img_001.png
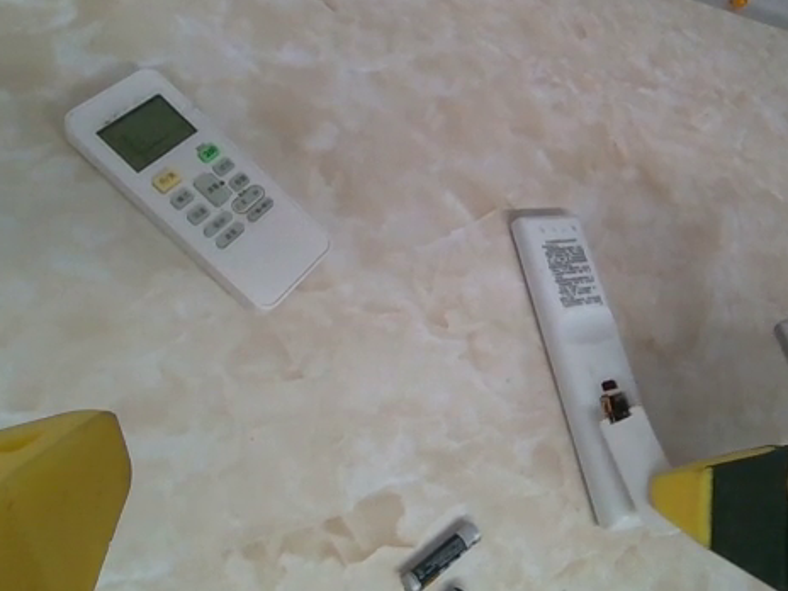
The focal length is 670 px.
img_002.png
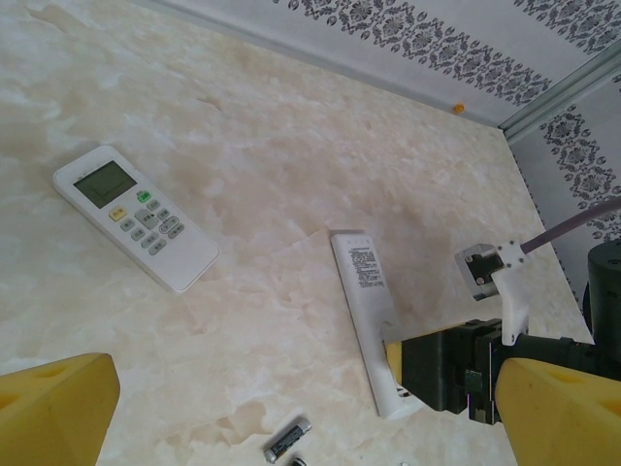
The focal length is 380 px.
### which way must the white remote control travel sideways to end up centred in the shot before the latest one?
right

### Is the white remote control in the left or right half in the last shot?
left

